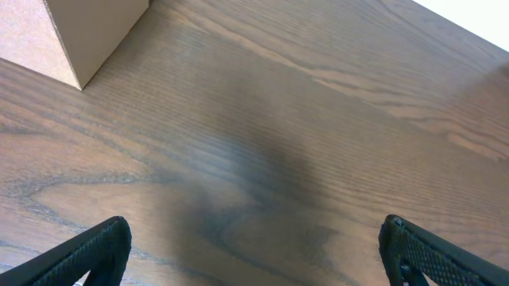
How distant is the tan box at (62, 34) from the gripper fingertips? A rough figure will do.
Around 192 millimeters to the tan box.
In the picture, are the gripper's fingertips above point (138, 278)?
Yes.
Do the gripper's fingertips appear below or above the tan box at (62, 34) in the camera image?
The gripper's fingertips appear below the tan box at (62, 34) in the camera image.
